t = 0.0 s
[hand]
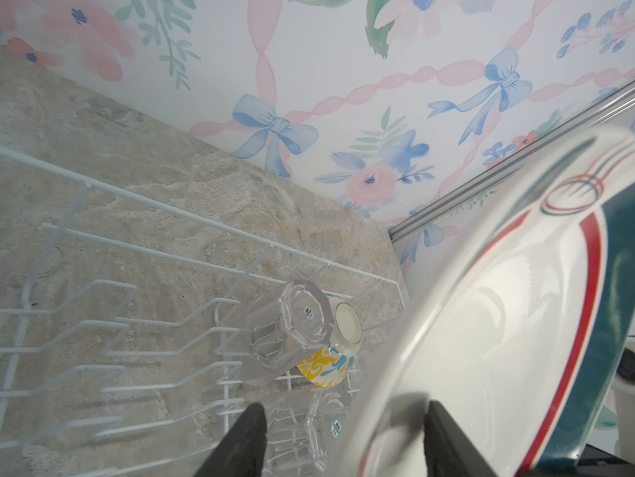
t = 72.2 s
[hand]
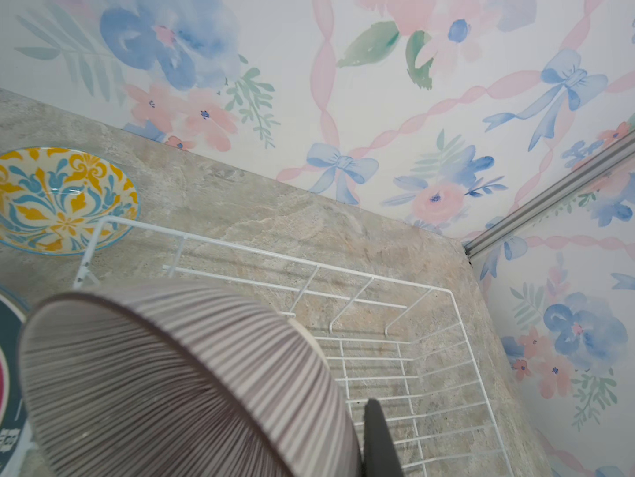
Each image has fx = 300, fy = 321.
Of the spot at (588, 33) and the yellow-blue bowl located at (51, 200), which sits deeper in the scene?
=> The spot at (588, 33) lies farther out.
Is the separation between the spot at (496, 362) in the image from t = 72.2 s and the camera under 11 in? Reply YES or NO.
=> NO
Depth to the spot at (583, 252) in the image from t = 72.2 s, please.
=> It's roughly 24 in from the lens.
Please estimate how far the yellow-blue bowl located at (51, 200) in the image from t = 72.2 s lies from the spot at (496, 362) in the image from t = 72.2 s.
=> I get 31 in.
